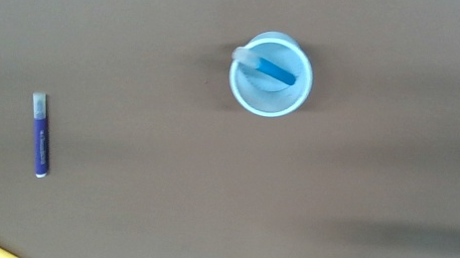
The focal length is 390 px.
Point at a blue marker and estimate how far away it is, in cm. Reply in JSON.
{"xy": [38, 96], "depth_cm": 54.2}
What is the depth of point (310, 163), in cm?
57.3
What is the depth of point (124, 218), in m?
0.621
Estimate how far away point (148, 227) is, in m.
0.625
